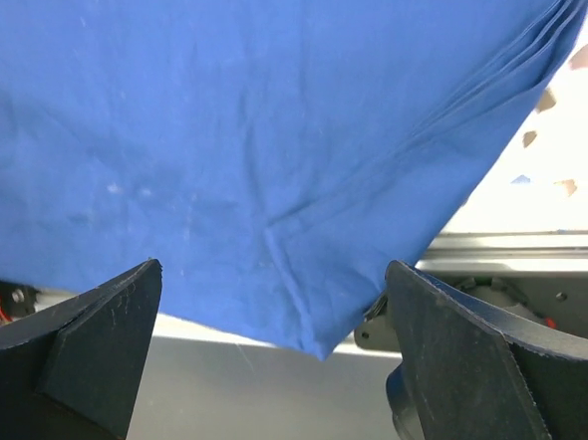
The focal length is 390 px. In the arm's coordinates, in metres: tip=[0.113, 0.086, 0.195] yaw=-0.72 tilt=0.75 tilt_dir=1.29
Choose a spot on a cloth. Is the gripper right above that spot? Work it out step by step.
Cloth: pixel (279, 137)
Spot straight below the gripper: (361, 201)
Offset right in the image ≈ -0.069 m
Offset up in the image ≈ 0.050 m
Image right, in the arm's axes = (cos(yaw), sin(yaw)) = (cos(-0.72), sin(-0.72)) = (0.752, -0.659)
Image up, in the arm's axes = (-sin(yaw), cos(yaw)) = (0.659, 0.752)
Move = offset right * image right + offset up * image up = -0.069 * (0.752, -0.659) + 0.050 * (0.659, 0.752) = (-0.019, 0.083) m
Target = tip + move = (0.113, 0.086) + (-0.019, 0.083) = (0.094, 0.169) m
Distance to move = sqrt((-0.019)^2 + 0.083^2) = 0.085 m
Lined up (within 0.02 m)? 0.085 >= 0.02, so no
